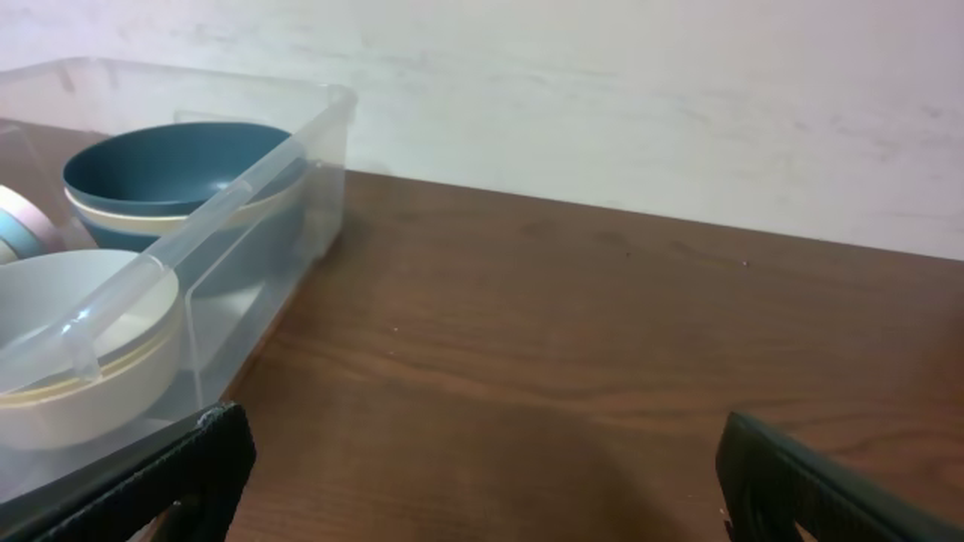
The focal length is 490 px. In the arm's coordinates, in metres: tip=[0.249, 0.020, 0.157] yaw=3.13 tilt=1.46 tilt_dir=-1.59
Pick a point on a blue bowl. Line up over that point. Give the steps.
Blue bowl: at (259, 258)
Going straight down, the gripper lands: below the picture
Offset right in the picture ≈ -0.141 m
Offset up in the picture ≈ 0.216 m
Picture right, in the arm's axes = (cos(yaw), sin(yaw)) = (cos(3.13), sin(3.13)) = (-1.000, 0.012)
Picture up, in the arm's axes = (-sin(yaw), cos(yaw)) = (-0.012, -1.000)
Move = offset right · picture right + offset up · picture up = -0.141 · (-1.000, 0.012) + 0.216 · (-0.012, -1.000) = (0.138, -0.218) m
New position = tip + move = (0.249, 0.020) + (0.138, -0.218) = (0.387, -0.198) m
Distance to move = √(0.138² + (-0.218)²) = 0.258 m
Lined up before moving (within 0.02 m)? 0.258 ≥ 0.02, so no
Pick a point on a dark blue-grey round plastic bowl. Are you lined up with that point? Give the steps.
Dark blue-grey round plastic bowl: at (155, 170)
Going straight down, the gripper lands: below the picture
Offset right in the picture ≈ -0.268 m
Offset up in the picture ≈ 0.325 m
Picture right, in the arm's axes = (cos(yaw), sin(yaw)) = (cos(3.13), sin(3.13)) = (-1.000, 0.012)
Picture up, in the arm's axes = (-sin(yaw), cos(yaw)) = (-0.012, -1.000)
Move = offset right · picture right + offset up · picture up = -0.268 · (-1.000, 0.012) + 0.325 · (-0.012, -1.000) = (0.264, -0.328) m
New position = tip + move = (0.249, 0.020) + (0.264, -0.328) = (0.513, -0.308) m
Distance to move = √(0.264² + (-0.328)²) = 0.421 m
Lined up (within 0.02 m)? 0.421 ≥ 0.02, so no
